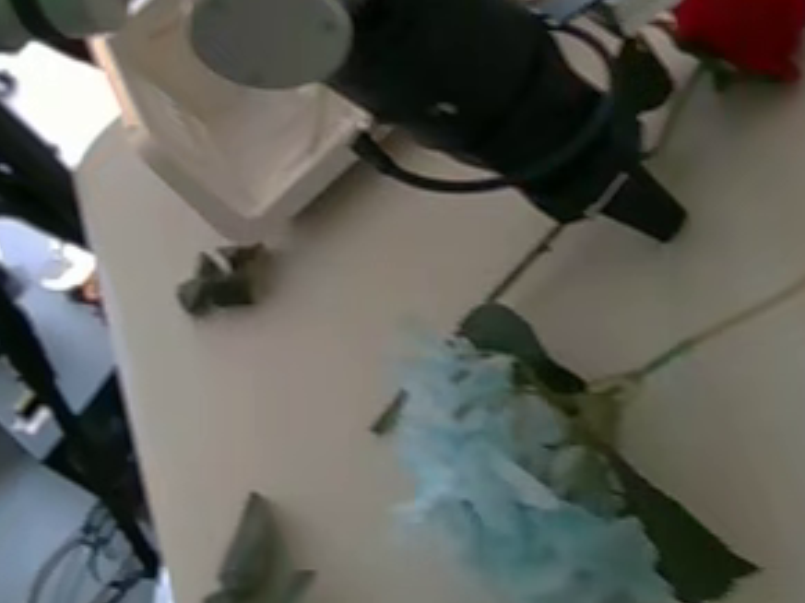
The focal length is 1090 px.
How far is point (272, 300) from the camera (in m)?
0.731
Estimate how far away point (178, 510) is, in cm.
64.7
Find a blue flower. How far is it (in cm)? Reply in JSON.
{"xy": [504, 479], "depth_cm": 43.4}
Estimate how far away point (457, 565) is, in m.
0.510
